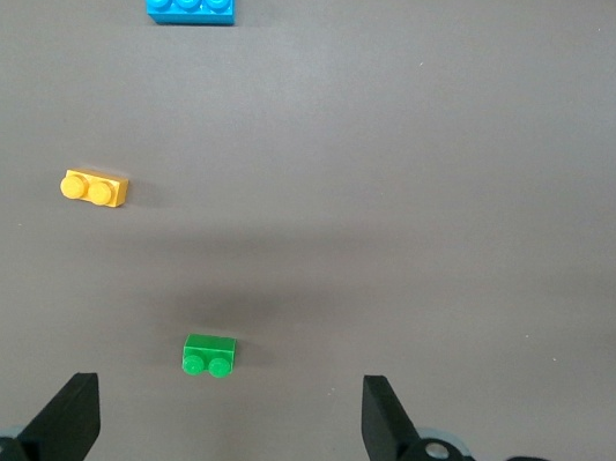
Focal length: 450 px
**What's the actual width across the green brick?**
about 0.064 metres

**Need depth of the green brick from the camera.**
about 0.554 metres

